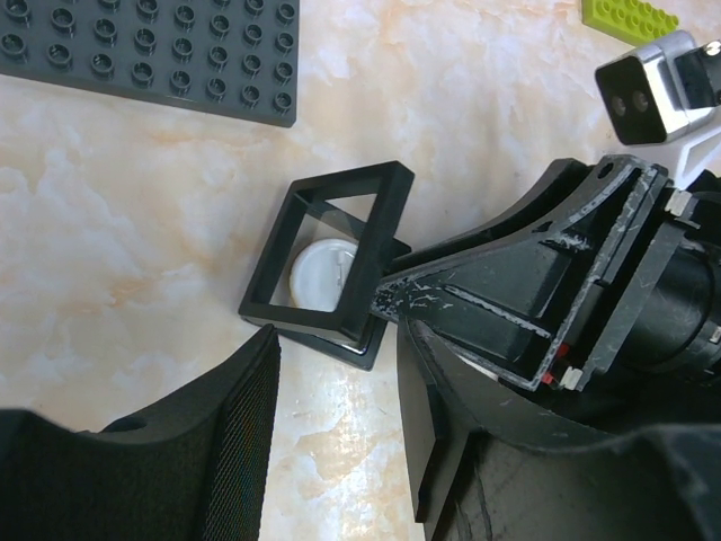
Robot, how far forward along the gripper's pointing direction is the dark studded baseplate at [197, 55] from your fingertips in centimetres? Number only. 14.1
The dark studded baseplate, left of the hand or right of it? left
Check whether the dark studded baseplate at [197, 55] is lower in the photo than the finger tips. no
